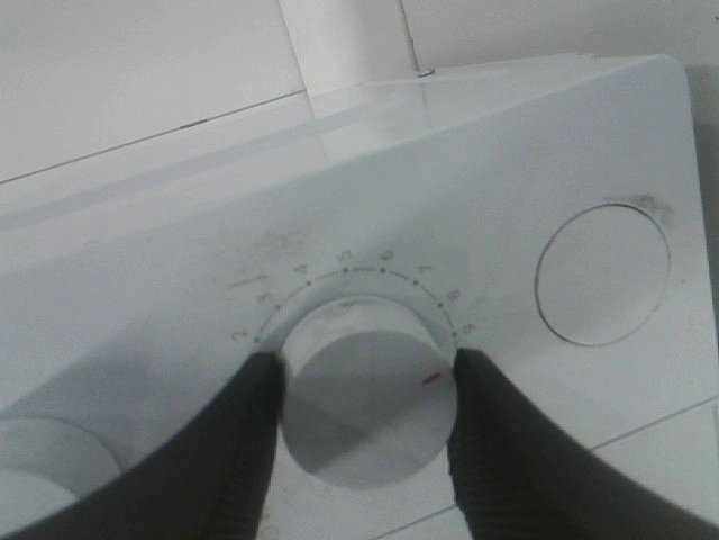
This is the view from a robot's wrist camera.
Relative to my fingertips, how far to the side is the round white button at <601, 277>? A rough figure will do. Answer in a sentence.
The arm's lateral step to align the jaws with the round white button at <601, 277> is 0.06 m to the right.

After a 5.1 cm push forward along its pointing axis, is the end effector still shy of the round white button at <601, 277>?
No.

